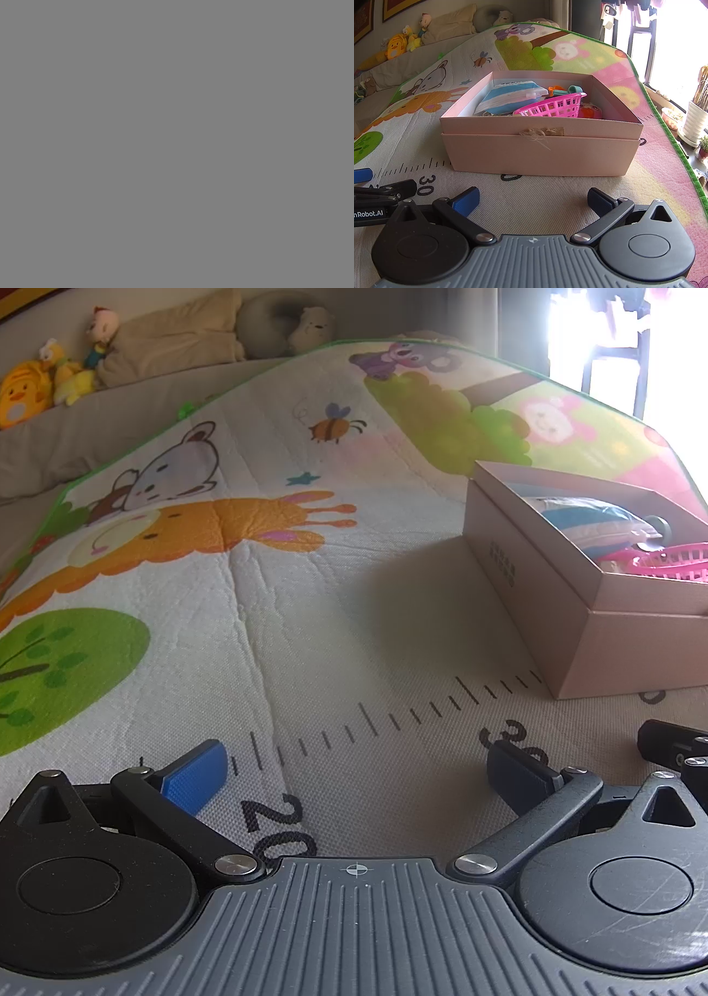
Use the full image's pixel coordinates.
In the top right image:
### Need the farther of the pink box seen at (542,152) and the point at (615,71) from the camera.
the point at (615,71)

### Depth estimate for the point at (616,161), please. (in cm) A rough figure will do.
16 centimeters

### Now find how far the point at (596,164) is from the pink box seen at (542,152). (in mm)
58 millimeters

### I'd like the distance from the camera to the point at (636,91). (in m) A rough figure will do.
0.31 meters

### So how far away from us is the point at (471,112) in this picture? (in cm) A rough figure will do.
21 centimeters

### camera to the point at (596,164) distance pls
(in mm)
160 millimeters

